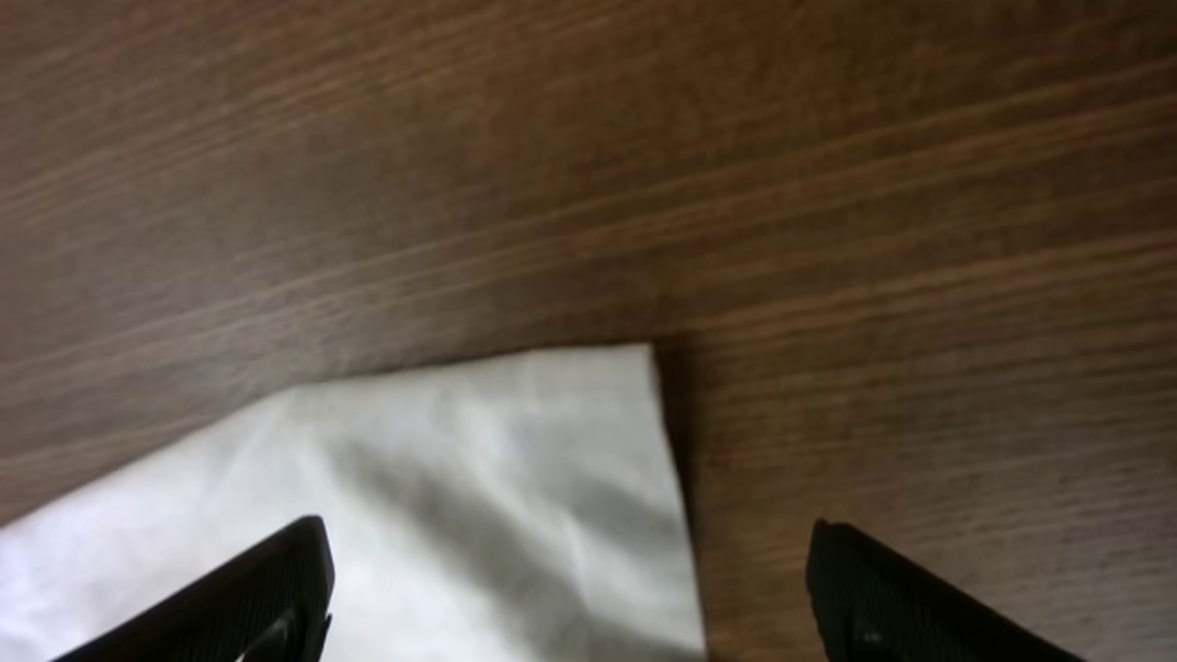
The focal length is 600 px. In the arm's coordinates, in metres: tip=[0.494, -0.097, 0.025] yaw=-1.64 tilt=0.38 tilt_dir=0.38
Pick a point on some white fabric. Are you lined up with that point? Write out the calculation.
White fabric: at (480, 469)
Spot straight below the gripper: (608, 482)
Offset right in the image ≈ -0.029 m
Offset up in the image ≈ 0.000 m
Image right, in the arm's axes = (cos(yaw), sin(yaw)) = (cos(-1.64), sin(-1.64)) = (-0.069, -0.998)
Image up, in the arm's axes = (-sin(yaw), cos(yaw)) = (0.998, -0.069)
Move = offset right · image right + offset up · image up = -0.029 · (-0.069, -0.998) + 0.000 · (0.998, -0.069) = (0.002, 0.029) m
Goal = tip + move = (0.494, -0.097) + (0.002, 0.029) = (0.496, -0.068) m
Distance to move = √(0.002² + 0.029²) = 0.029 m
Lined up (within 0.02 m)? 0.029 ≥ 0.02, so no
